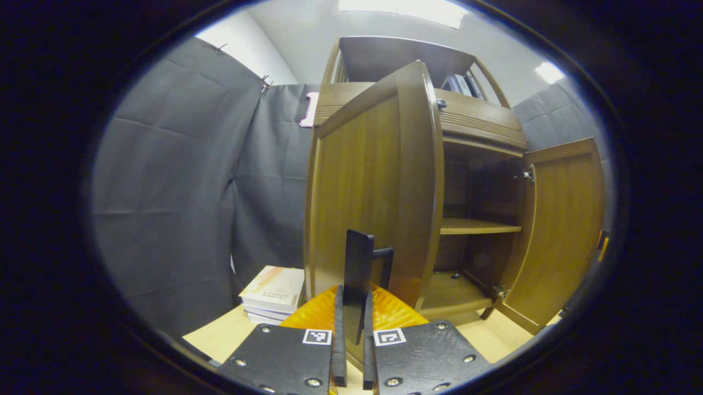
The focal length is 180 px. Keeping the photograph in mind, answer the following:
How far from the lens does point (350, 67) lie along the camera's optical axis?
663mm

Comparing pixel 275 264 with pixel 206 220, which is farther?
pixel 275 264

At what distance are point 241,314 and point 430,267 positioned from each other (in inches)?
24.87

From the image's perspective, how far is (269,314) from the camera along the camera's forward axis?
0.400 metres

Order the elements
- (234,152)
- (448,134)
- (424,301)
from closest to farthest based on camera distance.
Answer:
(448,134)
(424,301)
(234,152)

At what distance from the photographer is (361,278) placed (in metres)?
0.108

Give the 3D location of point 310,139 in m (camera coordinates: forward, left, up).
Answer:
(1.037, 0.256, 0.437)

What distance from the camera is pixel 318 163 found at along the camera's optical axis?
1.242 feet

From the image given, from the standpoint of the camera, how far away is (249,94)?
90.5cm

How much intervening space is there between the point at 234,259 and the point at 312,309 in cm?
108.2

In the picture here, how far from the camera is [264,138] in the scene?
0.974m

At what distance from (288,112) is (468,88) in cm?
109.9

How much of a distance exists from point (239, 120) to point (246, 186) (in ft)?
1.650

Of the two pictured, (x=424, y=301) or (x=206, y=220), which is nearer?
(x=424, y=301)

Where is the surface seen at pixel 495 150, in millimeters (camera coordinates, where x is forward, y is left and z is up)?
(347, -404, 157)

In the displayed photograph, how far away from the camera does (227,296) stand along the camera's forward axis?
655 mm

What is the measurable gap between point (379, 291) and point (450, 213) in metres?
0.741

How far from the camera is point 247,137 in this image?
94.4 cm

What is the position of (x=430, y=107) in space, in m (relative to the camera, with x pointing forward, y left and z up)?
(0.116, -0.067, 0.087)

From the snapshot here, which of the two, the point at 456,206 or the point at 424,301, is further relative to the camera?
the point at 456,206

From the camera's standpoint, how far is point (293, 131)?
102.2cm

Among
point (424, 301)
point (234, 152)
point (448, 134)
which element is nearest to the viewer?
point (448, 134)

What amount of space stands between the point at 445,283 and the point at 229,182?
122.1 cm
